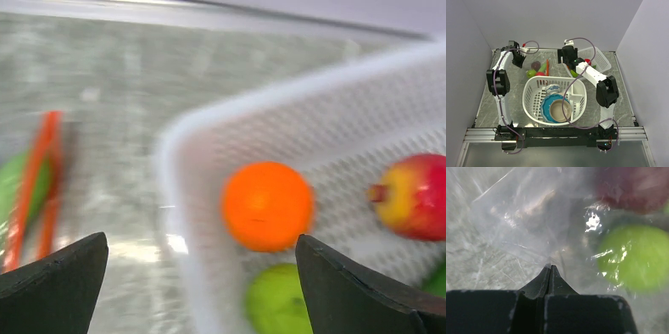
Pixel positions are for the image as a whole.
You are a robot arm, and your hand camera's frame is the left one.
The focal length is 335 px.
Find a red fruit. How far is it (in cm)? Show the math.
Position in the image: (426, 196)
Endpoints: (422, 153), (422, 240)
Apparent span = 240 - 153 = 87 px
Real span ≈ 7.1 cm
Depth = focal length · real span / apparent span = 335 · 7.1 / 87 = 27.3 cm
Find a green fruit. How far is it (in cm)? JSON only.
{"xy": [276, 302], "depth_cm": 24.3}
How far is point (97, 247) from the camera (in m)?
0.139
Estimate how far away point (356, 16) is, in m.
0.367
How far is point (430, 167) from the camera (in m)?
0.258
